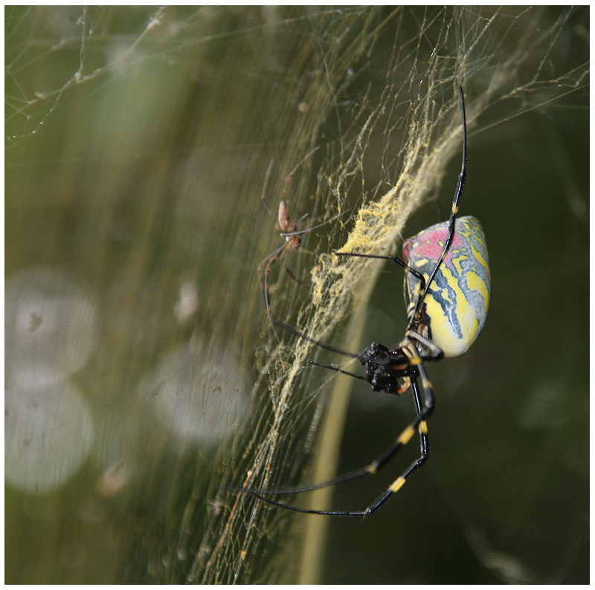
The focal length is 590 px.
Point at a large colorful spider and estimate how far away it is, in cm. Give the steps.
Pixel: (426, 332)
Edge pixels: (337, 513), (462, 88)
Apparent span = √((462 − 337)² + (513 − 88)²) = 443 px
Physical span ≈ 7.3 cm
Distance = focal length × physical span / apparent span = 590 × 7.3 / 443 = 9.7 cm
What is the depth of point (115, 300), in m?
0.099
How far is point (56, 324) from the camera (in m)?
0.097
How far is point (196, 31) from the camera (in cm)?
9.8
